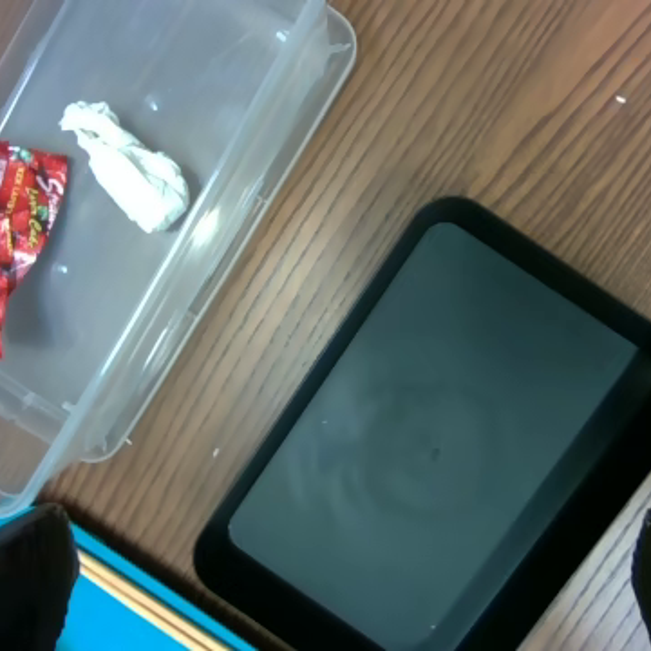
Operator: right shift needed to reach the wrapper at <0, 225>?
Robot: no
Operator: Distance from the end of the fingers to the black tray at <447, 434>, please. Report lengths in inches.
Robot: Roughly 11.0 in.
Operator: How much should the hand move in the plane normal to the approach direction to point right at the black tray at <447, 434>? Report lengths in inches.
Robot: It's 2.3 in right and 5.6 in down in the gripper's frame.
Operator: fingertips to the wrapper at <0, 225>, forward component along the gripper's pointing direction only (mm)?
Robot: Still 267 mm.
